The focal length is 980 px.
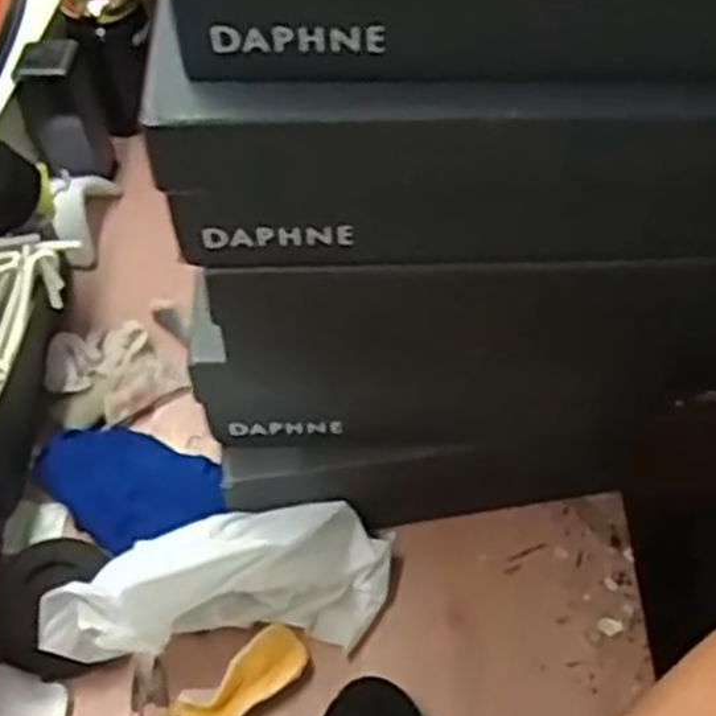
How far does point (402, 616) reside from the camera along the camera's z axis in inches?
26.42

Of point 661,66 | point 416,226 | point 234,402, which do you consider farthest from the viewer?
point 234,402

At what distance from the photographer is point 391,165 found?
1.481 ft

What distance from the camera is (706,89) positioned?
1.442 feet

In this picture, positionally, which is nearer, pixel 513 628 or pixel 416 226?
pixel 416 226

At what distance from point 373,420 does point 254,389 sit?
0.082m

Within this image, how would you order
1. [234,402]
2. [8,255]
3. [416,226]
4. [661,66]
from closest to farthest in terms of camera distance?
[661,66], [416,226], [234,402], [8,255]

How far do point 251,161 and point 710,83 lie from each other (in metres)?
0.207

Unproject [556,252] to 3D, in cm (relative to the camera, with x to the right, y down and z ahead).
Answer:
(10.0, -5.2, 49.7)

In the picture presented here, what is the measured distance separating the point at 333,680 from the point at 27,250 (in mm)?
385

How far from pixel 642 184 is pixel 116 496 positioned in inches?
17.29

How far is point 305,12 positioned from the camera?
0.412 meters

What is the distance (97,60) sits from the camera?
3.002 ft

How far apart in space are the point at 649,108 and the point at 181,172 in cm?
21.0

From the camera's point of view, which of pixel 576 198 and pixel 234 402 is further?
pixel 234 402

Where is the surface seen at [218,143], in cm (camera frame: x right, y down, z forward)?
(-6.1, -9.3, 43.7)

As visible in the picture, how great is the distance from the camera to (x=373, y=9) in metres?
0.409

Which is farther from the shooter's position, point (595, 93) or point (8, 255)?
point (8, 255)

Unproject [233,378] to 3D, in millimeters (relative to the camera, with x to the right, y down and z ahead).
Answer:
(-75, 13, 595)

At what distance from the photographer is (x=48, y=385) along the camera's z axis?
78.6 centimetres

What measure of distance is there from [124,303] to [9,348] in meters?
0.144

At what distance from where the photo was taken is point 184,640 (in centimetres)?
67.0

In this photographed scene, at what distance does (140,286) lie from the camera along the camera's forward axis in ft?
2.776
